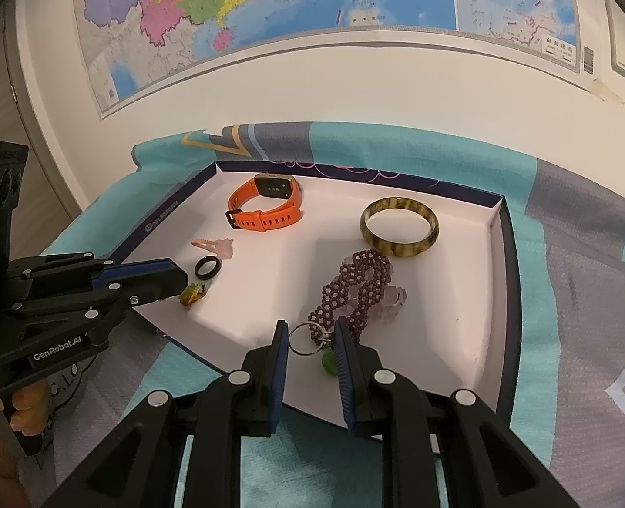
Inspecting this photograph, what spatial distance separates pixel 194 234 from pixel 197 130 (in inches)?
9.23

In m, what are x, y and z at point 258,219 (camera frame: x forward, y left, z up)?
(0.211, 0.044, 0.028)

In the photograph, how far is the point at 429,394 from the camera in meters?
0.071

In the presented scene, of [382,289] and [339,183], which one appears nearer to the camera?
[382,289]

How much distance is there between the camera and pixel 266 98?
297 millimetres

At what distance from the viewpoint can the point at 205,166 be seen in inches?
14.92

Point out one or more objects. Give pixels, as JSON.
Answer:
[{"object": "silver key ring", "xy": [303, 341]}]

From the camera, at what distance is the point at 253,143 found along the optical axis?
32.8cm

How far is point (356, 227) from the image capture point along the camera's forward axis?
0.683 ft

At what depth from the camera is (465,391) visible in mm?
65

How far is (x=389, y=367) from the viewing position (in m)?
0.129

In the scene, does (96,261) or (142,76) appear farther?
(142,76)

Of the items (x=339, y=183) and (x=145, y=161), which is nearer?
(x=339, y=183)

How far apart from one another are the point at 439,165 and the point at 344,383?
0.238 meters

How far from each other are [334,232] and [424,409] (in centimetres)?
15.9

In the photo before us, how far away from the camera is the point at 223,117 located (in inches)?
13.53

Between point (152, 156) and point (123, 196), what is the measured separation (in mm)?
117

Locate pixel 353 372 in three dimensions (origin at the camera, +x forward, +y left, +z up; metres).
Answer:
(0.082, -0.014, -0.039)
